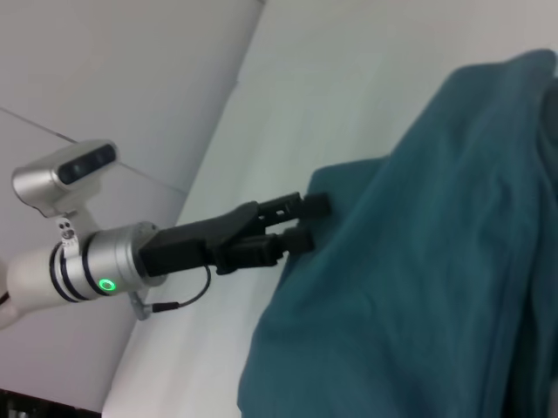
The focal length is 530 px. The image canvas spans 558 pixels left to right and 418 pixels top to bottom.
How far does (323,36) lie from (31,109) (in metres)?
0.503

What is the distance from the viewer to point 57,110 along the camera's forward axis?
880mm

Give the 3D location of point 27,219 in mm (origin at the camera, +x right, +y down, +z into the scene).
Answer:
(-418, 13, 868)

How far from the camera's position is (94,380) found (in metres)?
0.897

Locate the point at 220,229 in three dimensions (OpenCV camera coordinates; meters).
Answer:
(-0.054, 0.015, 0.446)

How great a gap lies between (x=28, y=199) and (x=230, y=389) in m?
0.251

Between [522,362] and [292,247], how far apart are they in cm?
20.3

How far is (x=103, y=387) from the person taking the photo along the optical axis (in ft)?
2.949

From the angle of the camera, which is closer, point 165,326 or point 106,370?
point 165,326

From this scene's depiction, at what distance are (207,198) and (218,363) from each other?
12.68 inches

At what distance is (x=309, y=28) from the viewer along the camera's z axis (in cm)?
71.9

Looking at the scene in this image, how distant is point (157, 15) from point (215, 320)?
0.596m

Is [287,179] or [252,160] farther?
[252,160]

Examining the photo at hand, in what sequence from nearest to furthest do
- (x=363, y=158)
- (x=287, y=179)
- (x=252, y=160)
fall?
(x=363, y=158)
(x=287, y=179)
(x=252, y=160)

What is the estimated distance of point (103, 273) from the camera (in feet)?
1.523

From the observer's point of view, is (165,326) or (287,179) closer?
(287,179)

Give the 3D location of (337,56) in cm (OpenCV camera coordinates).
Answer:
(6.0, -17.6, 59.6)

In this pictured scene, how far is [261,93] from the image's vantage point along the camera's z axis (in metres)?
0.788

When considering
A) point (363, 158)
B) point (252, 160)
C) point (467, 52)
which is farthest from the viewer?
point (252, 160)

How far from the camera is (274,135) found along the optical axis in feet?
2.215

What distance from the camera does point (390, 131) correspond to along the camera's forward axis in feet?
1.446

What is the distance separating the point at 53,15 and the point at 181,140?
28.6 cm

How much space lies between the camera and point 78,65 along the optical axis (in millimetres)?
888
